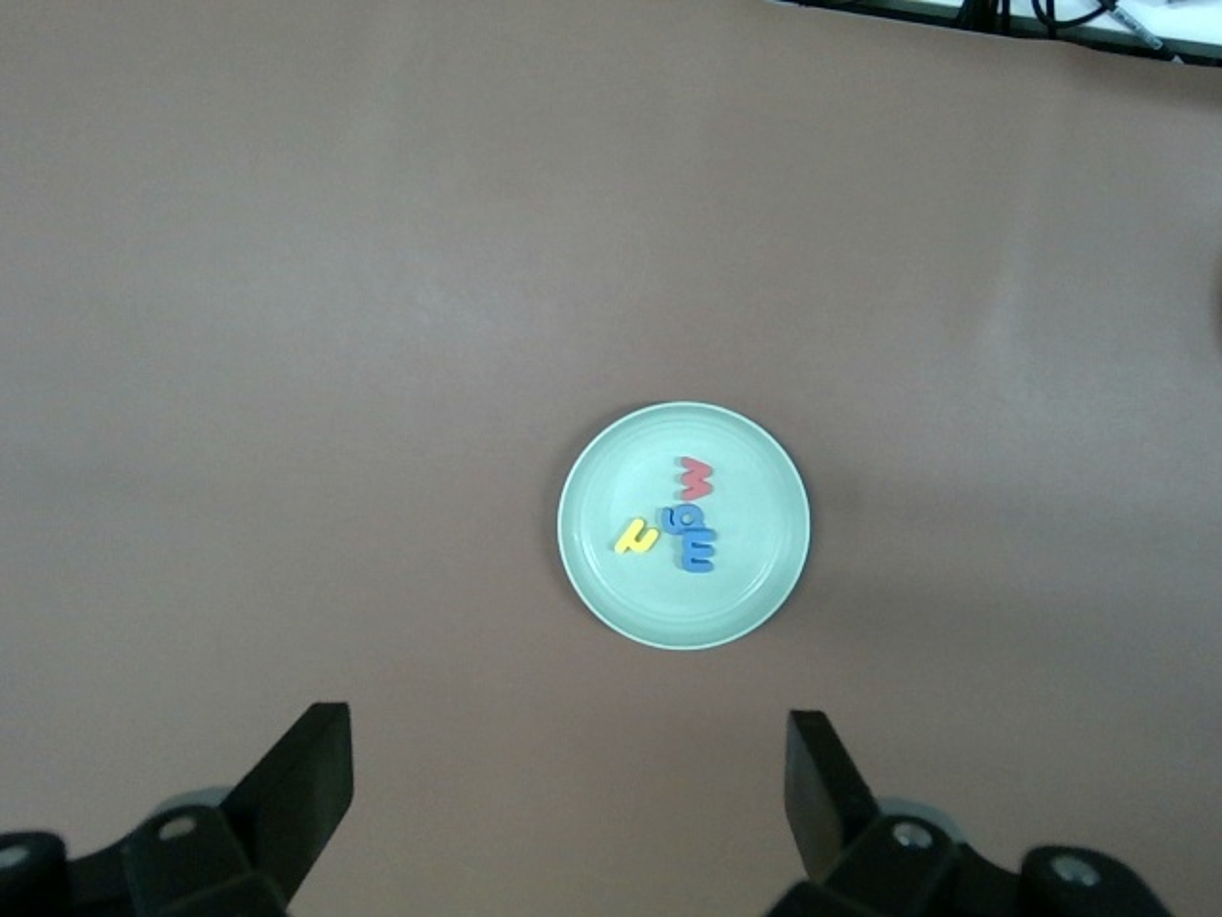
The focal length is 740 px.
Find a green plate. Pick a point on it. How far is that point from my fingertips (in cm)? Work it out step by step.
Where the fingertips would meet: pixel (570, 746), depth ≈ 16.4 cm
Green plate: pixel (663, 602), depth ≈ 61.5 cm
Forward = object depth − fingertip depth = 61.5 − 16.4 = 45.1 cm
Right of the fingertips ≈ 4.9 cm
Down from the fingertips ≈ 5.1 cm
Distance = √(forward² + right² + down²) = √(45.1² + 4.9² + 5.1²) = 45.7 cm
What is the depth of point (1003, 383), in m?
0.598
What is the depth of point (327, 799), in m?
0.138
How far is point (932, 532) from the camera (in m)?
0.610
